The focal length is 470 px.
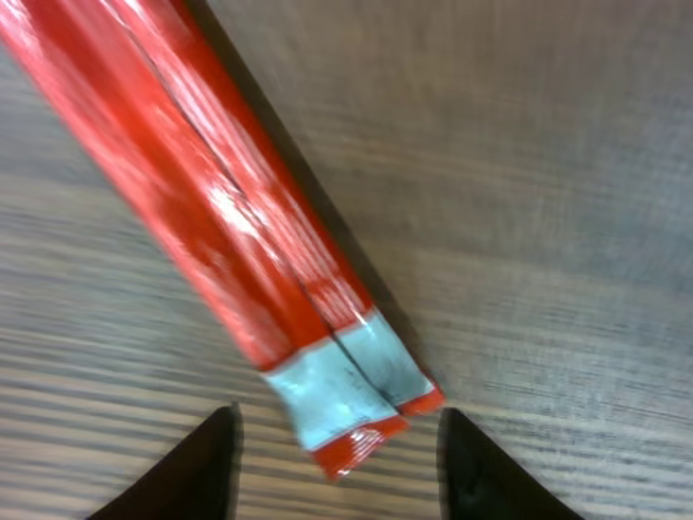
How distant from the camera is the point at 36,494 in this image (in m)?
0.126

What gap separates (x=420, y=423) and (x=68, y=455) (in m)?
0.091

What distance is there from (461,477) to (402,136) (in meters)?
0.062

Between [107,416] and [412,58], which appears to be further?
[107,416]

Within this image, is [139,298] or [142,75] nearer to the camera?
[142,75]

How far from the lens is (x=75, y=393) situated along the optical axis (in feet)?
0.368

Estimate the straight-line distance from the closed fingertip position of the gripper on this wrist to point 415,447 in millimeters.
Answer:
30

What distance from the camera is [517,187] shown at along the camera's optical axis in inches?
3.57

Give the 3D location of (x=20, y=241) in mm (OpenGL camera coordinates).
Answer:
(-69, 4, -98)

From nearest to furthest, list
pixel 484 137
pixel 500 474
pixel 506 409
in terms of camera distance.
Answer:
pixel 500 474, pixel 484 137, pixel 506 409

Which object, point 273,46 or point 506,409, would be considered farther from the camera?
point 506,409

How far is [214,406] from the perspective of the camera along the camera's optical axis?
113mm

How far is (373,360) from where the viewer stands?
0.333ft

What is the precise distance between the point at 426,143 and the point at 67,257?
0.079 meters

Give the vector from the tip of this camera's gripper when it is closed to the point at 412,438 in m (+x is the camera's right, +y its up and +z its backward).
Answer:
(0.018, -0.009, -0.020)

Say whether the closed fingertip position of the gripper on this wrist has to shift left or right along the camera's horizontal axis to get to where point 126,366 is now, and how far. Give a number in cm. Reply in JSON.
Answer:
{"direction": "left", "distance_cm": 5.0}

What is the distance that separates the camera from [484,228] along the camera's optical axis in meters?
0.094

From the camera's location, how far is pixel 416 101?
0.280ft

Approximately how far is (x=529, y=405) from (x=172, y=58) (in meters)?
0.104

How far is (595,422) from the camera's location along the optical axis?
0.365 feet

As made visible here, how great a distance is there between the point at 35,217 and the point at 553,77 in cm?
10.5

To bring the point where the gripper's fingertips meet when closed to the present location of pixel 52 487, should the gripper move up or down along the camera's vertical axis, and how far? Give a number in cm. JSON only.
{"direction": "down", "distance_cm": 2.7}

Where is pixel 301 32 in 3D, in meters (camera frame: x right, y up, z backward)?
(-0.008, 0.040, -0.082)

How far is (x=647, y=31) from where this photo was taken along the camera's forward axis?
0.080 meters

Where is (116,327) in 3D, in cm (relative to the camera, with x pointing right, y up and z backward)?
(-5.2, -1.5, -10.5)

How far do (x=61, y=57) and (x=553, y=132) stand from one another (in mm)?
88

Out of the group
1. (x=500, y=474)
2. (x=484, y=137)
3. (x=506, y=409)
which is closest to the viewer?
(x=500, y=474)
